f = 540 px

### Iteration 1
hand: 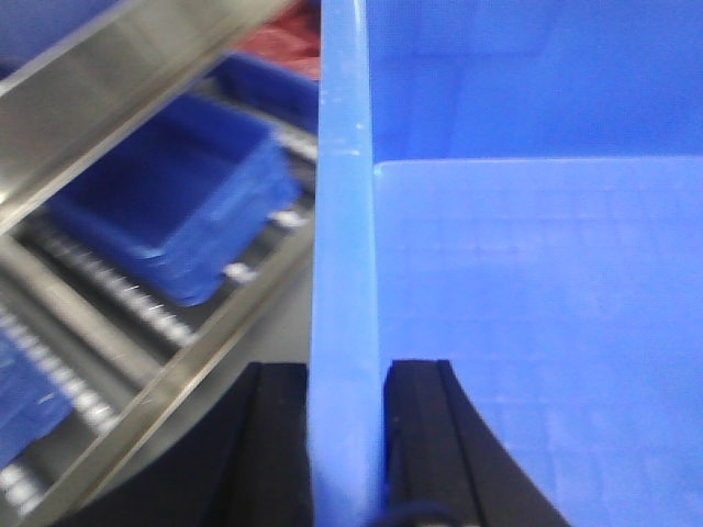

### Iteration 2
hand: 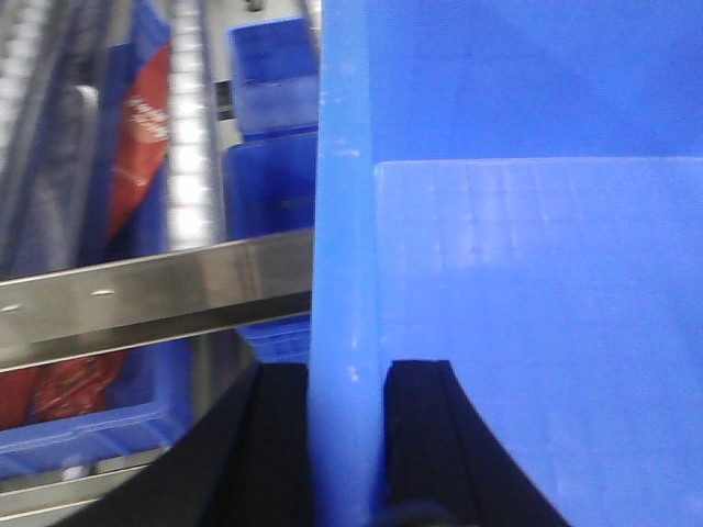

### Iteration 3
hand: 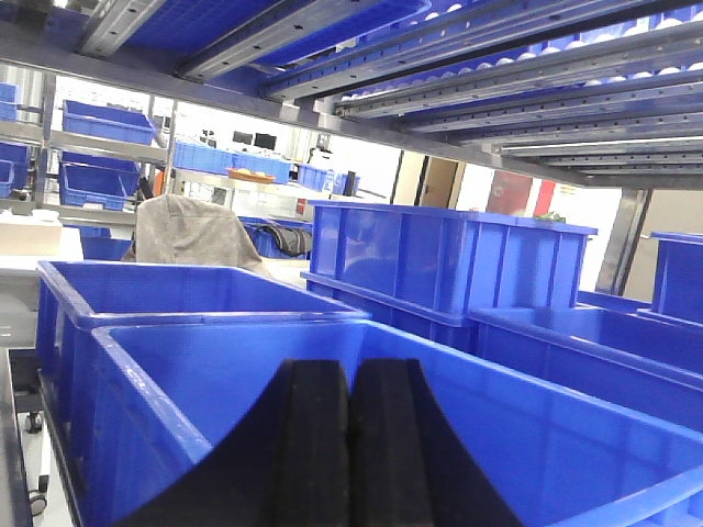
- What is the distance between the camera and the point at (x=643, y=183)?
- approx. 131.5 centimeters
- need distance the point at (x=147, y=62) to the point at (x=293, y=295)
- approx. 40.9 centimeters
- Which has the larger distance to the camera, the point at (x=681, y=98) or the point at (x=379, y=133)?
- the point at (x=379, y=133)
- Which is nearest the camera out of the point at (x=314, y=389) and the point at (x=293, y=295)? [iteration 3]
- the point at (x=314, y=389)
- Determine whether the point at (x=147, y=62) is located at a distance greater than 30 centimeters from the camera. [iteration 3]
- yep
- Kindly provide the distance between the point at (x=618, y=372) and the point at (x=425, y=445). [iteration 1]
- approx. 23.2 centimeters
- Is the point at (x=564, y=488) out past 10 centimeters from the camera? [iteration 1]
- yep
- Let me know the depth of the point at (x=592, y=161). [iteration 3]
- approx. 123.9 centimeters
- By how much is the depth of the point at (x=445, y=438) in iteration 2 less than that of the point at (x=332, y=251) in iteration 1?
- 2.4 centimeters
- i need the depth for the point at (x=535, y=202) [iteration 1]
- approx. 32.0 centimeters
